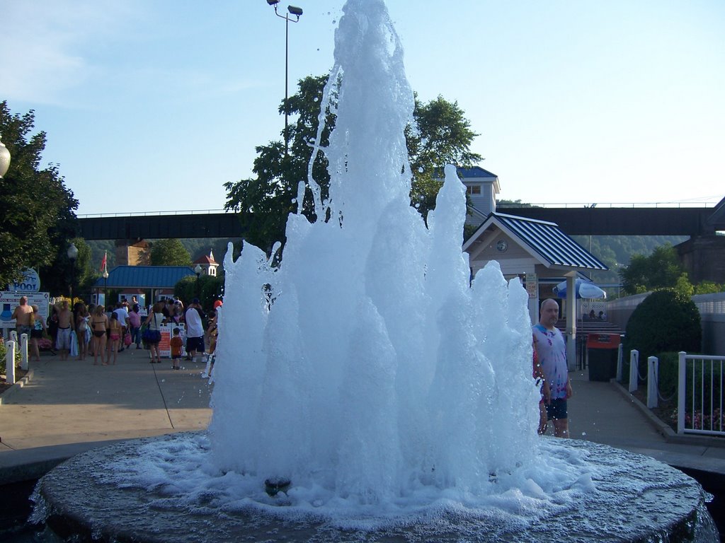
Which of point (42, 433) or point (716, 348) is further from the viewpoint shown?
point (716, 348)

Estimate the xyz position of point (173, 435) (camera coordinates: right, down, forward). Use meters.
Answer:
(-1.97, 1.71, 7.13)

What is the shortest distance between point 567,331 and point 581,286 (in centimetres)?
1436

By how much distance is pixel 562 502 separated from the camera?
4477 mm

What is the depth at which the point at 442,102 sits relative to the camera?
107 ft

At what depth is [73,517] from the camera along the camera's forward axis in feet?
13.1

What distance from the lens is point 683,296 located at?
1502cm

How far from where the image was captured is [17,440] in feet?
27.9

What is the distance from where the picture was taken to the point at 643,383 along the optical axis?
1530 cm

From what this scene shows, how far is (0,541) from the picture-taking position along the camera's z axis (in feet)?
17.2

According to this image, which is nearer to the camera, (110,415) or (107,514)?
(107,514)

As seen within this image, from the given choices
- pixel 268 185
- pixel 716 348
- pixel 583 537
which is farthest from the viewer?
pixel 268 185

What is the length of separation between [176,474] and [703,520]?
3.73 meters

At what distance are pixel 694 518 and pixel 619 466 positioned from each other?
4.48 ft

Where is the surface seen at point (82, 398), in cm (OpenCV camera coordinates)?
(-515, 234, 1259)

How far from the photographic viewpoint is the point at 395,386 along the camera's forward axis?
5098 millimetres

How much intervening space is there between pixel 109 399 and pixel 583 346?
580 inches

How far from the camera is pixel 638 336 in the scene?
15586 mm

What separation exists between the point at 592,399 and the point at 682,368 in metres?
4.28

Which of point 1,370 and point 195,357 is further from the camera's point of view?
point 195,357

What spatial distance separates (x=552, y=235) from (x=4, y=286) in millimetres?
15067

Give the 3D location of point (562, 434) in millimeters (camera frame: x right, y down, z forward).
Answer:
(2123, 1732, 7273)

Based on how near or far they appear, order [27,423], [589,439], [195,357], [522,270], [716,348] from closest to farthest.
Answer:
[589,439]
[27,423]
[716,348]
[522,270]
[195,357]
